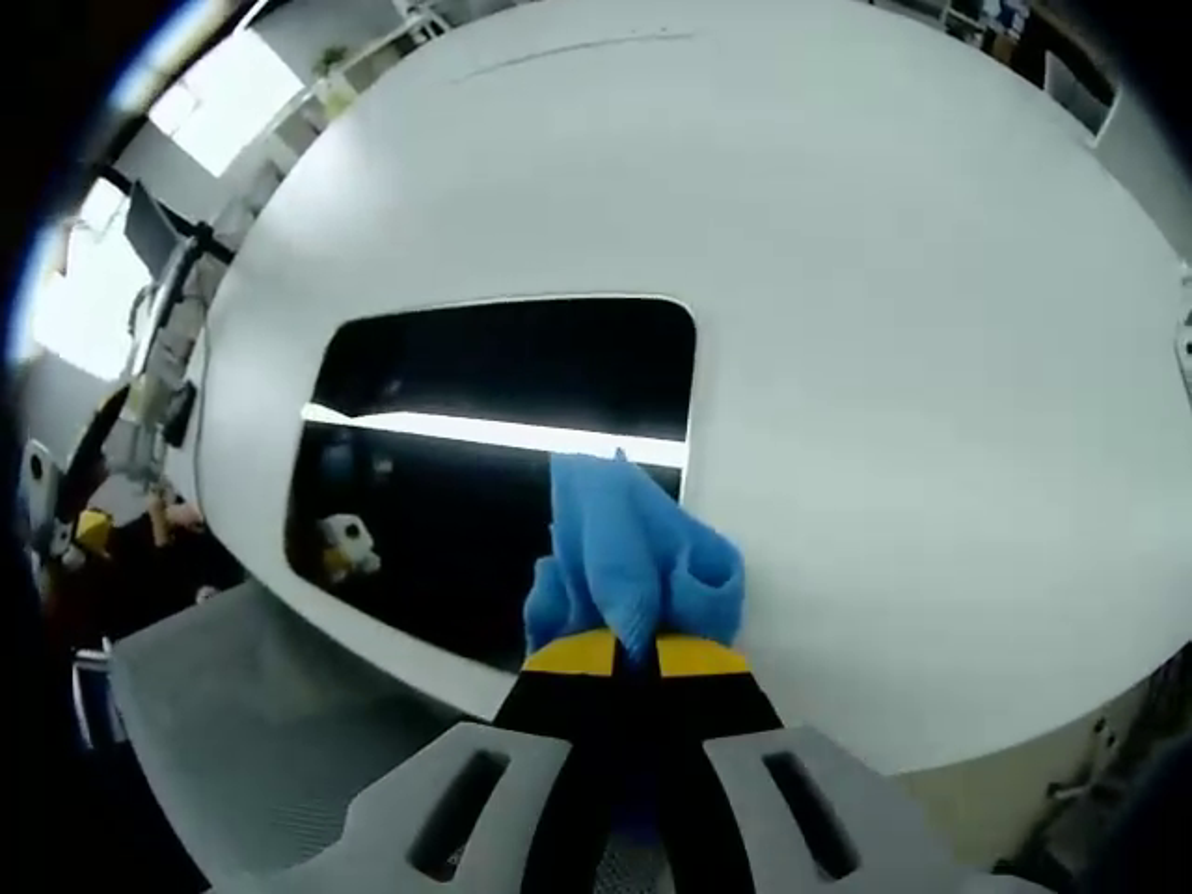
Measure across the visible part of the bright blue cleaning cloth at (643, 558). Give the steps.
Actual size ≈ 5.9 cm
Endpoints: (553, 550), (743, 567)
Size in pixels = √((743 - 553)² + (567 - 550)²) = 191 px
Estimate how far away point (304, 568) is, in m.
0.169
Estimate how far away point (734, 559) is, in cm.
11.2
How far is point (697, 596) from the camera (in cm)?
10.3
